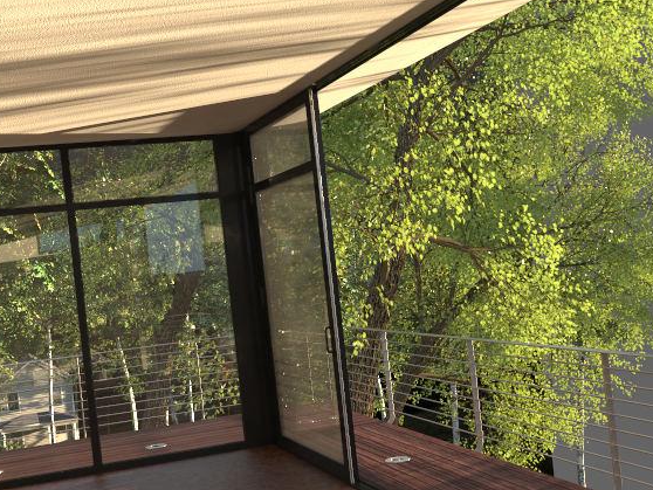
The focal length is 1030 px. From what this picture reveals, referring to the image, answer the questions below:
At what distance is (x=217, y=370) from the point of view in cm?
811

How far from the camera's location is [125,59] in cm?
398

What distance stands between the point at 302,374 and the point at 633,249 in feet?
37.4

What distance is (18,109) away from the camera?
4.51 metres

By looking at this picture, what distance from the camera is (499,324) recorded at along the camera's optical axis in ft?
42.6

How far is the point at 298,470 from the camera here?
7058mm

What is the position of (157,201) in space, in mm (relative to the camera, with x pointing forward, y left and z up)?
(8013, 1301, 333)

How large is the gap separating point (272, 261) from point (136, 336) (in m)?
1.22

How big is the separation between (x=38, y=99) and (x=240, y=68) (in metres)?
1.01

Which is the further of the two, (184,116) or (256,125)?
(256,125)

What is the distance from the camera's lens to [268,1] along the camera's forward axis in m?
3.59

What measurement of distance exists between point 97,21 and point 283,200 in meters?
4.03

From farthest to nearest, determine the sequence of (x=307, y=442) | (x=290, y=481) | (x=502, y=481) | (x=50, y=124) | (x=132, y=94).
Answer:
(x=307, y=442) → (x=290, y=481) → (x=502, y=481) → (x=50, y=124) → (x=132, y=94)

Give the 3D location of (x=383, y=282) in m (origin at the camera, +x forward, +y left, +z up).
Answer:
(11.87, -0.65, -0.43)

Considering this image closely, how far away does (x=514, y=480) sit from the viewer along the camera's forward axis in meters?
6.04

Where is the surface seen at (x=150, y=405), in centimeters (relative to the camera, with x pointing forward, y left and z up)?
(794, 134, -122)

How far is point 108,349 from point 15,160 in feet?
5.11

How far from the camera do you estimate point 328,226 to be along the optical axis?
653cm

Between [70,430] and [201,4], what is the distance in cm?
512

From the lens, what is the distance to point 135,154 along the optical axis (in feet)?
26.2

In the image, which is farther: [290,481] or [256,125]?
[256,125]

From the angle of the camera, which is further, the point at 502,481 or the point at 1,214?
the point at 1,214

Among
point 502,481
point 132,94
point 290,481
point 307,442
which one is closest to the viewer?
point 132,94
